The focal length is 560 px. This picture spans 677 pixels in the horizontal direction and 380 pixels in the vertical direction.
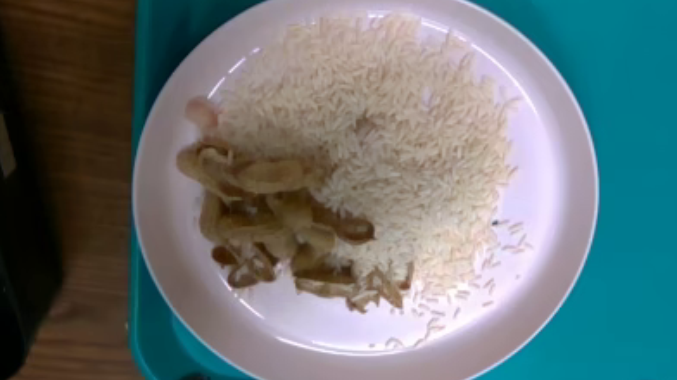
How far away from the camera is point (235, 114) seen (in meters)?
0.224

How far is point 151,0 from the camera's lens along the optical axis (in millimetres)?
208

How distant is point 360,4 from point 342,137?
4.9cm

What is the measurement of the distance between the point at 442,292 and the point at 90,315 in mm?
163

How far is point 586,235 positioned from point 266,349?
0.151 m

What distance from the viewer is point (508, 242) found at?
0.795ft

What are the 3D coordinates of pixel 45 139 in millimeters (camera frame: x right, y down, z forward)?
(-116, -20, 244)

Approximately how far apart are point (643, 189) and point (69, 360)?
0.282m

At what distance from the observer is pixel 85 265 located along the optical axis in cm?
26.6

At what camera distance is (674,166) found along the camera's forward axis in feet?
0.763

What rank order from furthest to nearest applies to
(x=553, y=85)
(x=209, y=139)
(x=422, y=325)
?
1. (x=422, y=325)
2. (x=209, y=139)
3. (x=553, y=85)

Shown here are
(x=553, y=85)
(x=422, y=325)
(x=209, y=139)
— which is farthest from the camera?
(x=422, y=325)

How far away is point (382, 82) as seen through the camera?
0.216 meters

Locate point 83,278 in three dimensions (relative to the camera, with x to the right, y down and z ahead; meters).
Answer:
(-0.112, 0.040, 0.269)

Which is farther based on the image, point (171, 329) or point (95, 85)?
point (171, 329)

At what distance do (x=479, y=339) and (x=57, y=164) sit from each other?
197 millimetres

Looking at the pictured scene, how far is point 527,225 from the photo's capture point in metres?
0.239

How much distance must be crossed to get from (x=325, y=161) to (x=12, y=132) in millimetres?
121

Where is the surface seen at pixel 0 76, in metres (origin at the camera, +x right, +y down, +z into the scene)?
(-0.124, -0.042, 0.230)

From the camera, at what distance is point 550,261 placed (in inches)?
9.39

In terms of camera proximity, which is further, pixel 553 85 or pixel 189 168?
pixel 189 168

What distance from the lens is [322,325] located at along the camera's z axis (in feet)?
0.865

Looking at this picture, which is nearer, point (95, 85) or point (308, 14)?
point (308, 14)
